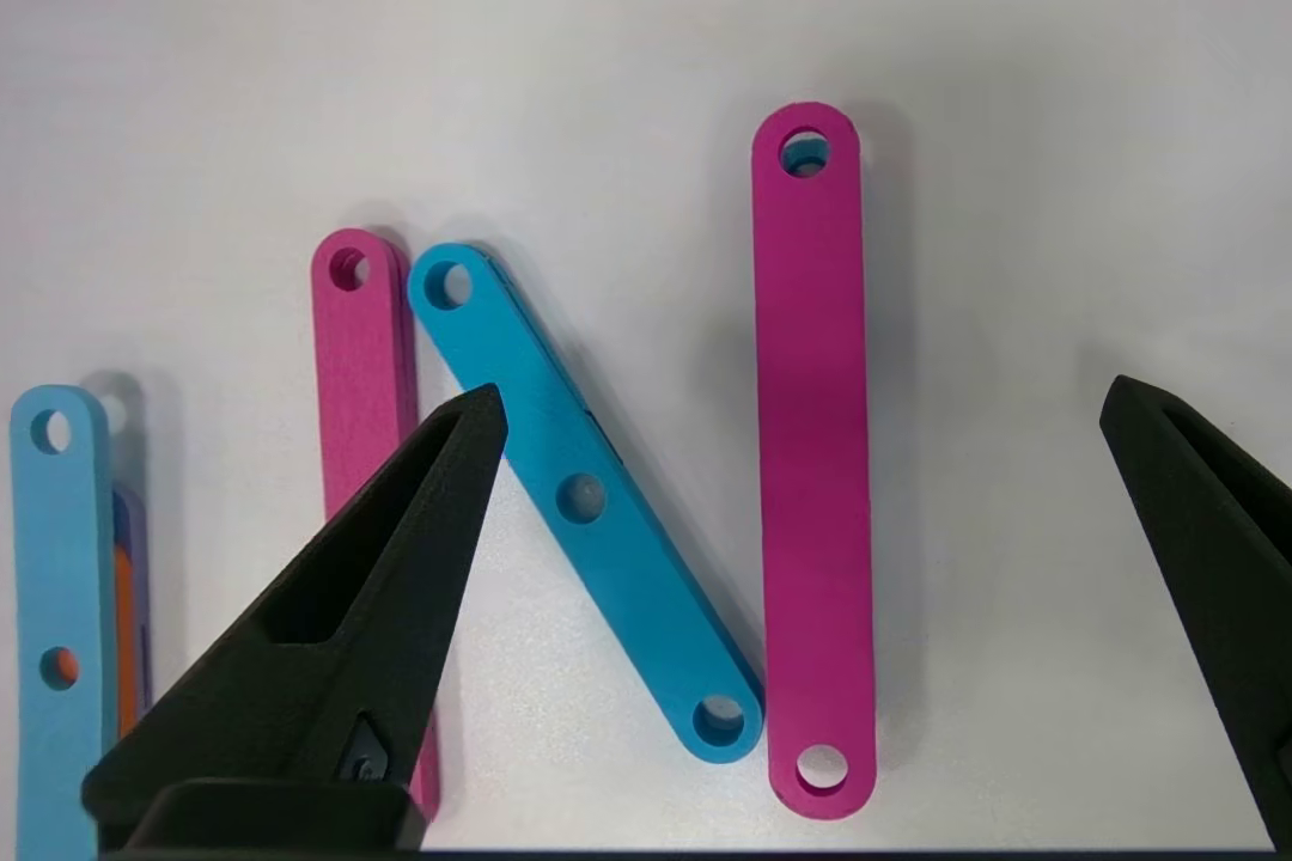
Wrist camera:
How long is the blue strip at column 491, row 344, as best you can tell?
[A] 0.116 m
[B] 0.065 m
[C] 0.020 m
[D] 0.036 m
[A] 0.116 m
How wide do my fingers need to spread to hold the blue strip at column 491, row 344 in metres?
0.018 m.
